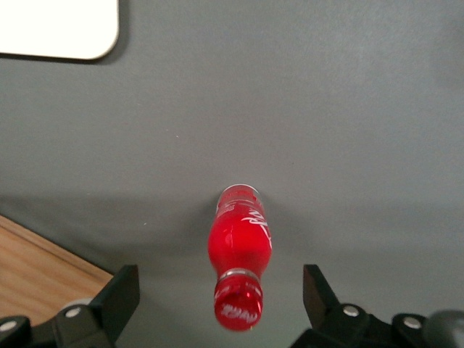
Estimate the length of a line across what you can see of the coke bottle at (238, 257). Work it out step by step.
Real span ≈ 4.1 cm
Endpoints: (210, 261), (271, 254)
Span in pixels = √((271 − 210)² + (261 − 254)²) = 61 px
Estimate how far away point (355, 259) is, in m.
0.343
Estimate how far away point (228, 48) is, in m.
0.294
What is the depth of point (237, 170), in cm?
31.9
